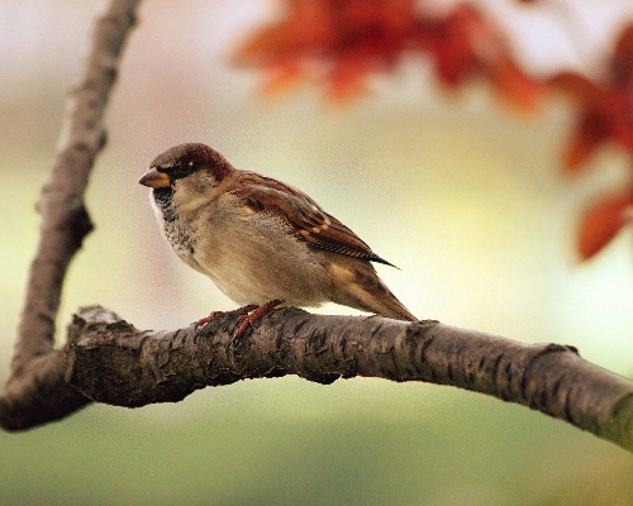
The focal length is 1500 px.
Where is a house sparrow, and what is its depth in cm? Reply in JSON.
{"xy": [261, 238], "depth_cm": 69.7}
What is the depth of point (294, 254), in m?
0.70
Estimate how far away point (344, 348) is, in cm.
54.4
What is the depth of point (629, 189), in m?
0.70
